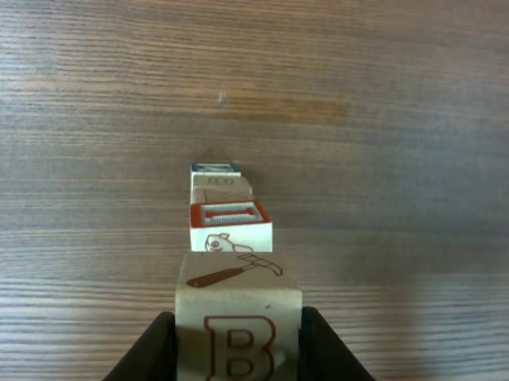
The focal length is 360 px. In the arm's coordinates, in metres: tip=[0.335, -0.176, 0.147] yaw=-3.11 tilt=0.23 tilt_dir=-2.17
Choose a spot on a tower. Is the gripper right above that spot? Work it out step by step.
Tower: pixel (230, 226)
Going straight down, the gripper lands at: (233, 329)
Offset right in the image ~ 0.003 m
Offset up in the image ~ 0.015 m
Image right, in the arm's axes = (cos(yaw), sin(yaw)) = (cos(-3.11), sin(-3.11)) = (-1.000, -0.032)
Image up, in the arm's axes = (-sin(yaw), cos(yaw)) = (0.032, -1.000)
Move = offset right * image right + offset up * image up = 0.003 * (-1.000, -0.032) + 0.015 * (0.032, -1.000) = (-0.003, -0.015) m
New position = tip + move = (0.335, -0.176) + (-0.003, -0.015) = (0.332, -0.191) m
Distance to move = sqrt((-0.003)**2 + (-0.015)**2) = 0.015 m
Lined up (within 0.02 m)? 0.015 < 0.02, so yes
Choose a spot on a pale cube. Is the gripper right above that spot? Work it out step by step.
Pale cube: pixel (239, 295)
Going straight down, the gripper lands at: (233, 329)
Offset right in the image ~ 0.000 m
Offset up in the image ~ 0.013 m
Image right, in the arm's axes = (cos(yaw), sin(yaw)) = (cos(-3.11), sin(-3.11)) = (-1.000, -0.032)
Image up, in the arm's axes = (-sin(yaw), cos(yaw)) = (0.032, -1.000)
Move = offset right * image right + offset up * image up = 0.000 * (-1.000, -0.032) + 0.013 * (0.032, -1.000) = (0.000, -0.013) m
New position = tip + move = (0.335, -0.176) + (0.000, -0.013) = (0.335, -0.189) m
Distance to move = sqrt(0.000**2 + (-0.013)**2) = 0.013 m
Lined up (within 0.02 m)? 0.013 < 0.02, so yes
